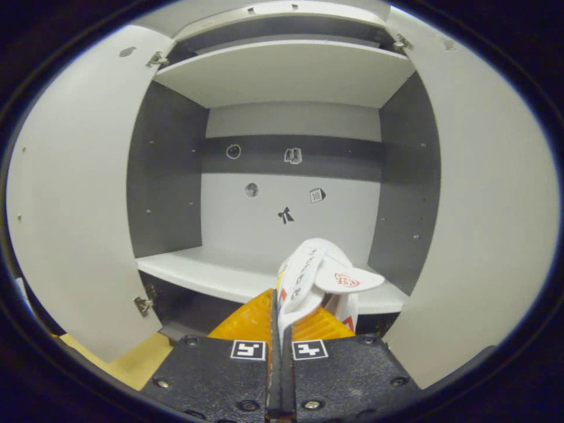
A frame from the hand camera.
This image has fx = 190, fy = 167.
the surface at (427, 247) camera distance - 7.6 inches
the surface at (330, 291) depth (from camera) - 4.2 inches
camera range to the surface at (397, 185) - 12.4 inches
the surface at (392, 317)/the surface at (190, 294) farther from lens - The surface at (190, 294)
